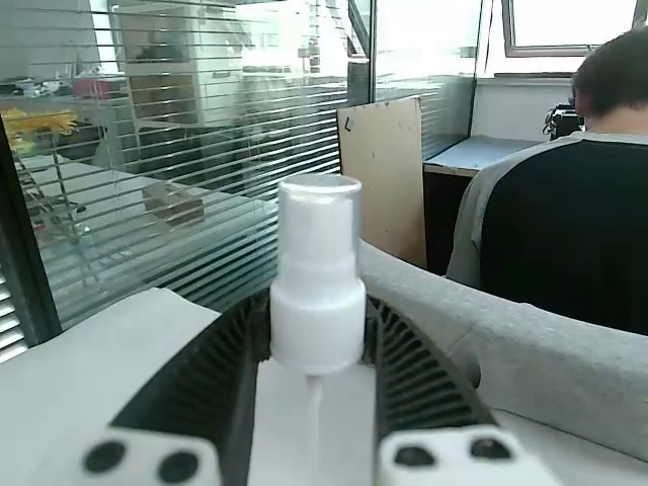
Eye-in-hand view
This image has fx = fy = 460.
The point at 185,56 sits 0.82 m from the camera.
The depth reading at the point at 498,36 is 2.15 m.
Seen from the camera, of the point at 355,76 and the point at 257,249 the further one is the point at 355,76.
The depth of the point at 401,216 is 1.43 m.
